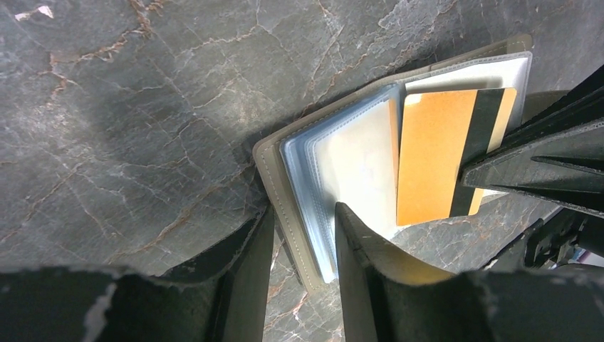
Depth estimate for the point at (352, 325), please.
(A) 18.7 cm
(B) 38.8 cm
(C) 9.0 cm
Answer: (C)
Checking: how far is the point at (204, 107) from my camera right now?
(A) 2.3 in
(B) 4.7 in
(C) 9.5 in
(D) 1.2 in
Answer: (B)
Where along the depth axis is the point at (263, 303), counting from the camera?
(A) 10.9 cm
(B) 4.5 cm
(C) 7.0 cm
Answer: (A)
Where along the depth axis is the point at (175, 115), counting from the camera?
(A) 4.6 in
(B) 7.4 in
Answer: (A)
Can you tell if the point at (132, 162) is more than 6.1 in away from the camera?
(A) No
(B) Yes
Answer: (A)
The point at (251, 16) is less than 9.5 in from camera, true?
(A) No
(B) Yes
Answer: (B)
